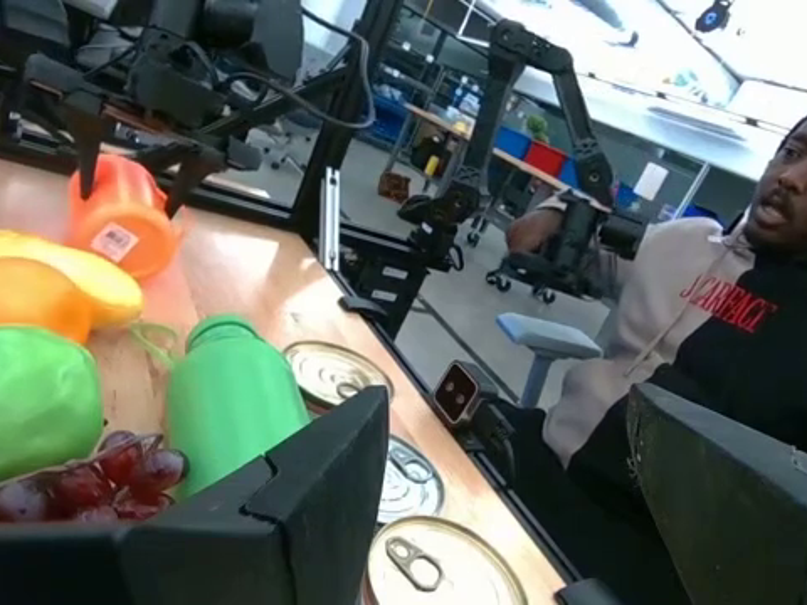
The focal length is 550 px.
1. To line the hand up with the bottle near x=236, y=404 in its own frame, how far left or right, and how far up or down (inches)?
It's 4.8 inches to the left and 3.3 inches down.
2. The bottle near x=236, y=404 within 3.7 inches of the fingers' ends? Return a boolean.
False
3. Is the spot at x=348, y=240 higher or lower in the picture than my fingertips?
The spot at x=348, y=240 is higher in the picture.
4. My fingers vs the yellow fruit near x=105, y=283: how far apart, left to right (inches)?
From here, 9.6 inches to the left.
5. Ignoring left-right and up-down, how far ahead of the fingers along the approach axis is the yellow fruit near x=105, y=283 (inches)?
9.6 inches in the pointing direction.
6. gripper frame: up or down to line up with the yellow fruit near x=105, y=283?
Shift down.
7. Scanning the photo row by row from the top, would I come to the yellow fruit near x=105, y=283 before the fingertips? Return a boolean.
True.
